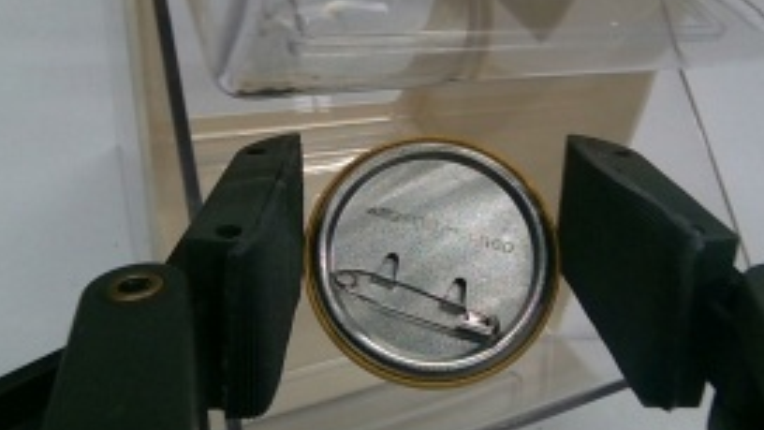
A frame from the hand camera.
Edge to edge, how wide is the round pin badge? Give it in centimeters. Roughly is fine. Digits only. 4
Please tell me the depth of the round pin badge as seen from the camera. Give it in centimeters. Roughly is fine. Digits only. 10
